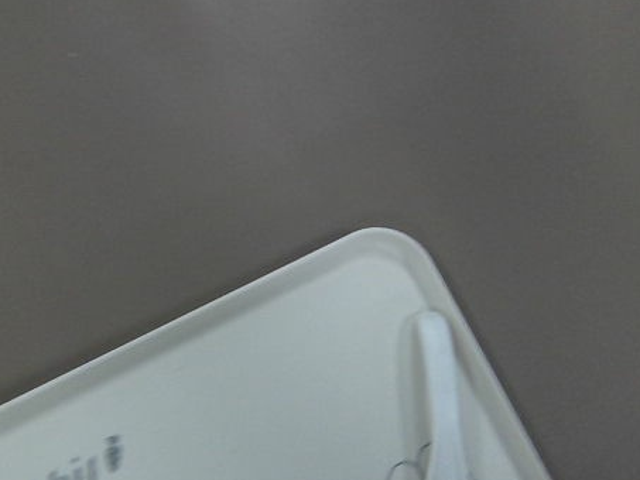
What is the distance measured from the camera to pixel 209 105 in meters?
0.381

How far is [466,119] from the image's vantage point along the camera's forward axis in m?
0.418

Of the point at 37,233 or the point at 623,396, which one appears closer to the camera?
the point at 37,233

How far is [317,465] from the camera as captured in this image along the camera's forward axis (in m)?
0.333

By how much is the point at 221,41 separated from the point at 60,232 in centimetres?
14.8

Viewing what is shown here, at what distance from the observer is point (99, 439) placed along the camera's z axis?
12.32 inches

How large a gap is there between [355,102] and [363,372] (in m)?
0.163

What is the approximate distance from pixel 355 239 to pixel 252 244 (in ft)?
0.191

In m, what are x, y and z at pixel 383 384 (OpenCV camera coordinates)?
(0.034, 0.078, 0.354)

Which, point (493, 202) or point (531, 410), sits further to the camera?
point (493, 202)

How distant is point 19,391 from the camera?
0.315 metres

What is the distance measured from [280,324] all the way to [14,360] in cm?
13.5

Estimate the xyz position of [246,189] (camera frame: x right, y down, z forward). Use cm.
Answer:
(-4.2, -2.8, 37.2)

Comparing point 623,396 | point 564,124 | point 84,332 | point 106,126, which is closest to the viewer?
point 84,332

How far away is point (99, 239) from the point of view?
1.132ft

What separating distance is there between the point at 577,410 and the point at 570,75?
0.218 meters

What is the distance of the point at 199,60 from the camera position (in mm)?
388

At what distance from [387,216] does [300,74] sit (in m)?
0.101

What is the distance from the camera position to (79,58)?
0.372m

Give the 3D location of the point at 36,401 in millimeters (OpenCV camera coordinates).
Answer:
(-137, 78, 310)

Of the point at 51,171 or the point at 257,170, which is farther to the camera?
the point at 257,170

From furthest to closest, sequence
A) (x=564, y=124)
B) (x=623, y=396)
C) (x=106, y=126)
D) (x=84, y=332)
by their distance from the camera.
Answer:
1. (x=564, y=124)
2. (x=623, y=396)
3. (x=106, y=126)
4. (x=84, y=332)

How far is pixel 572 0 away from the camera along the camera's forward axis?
465 mm
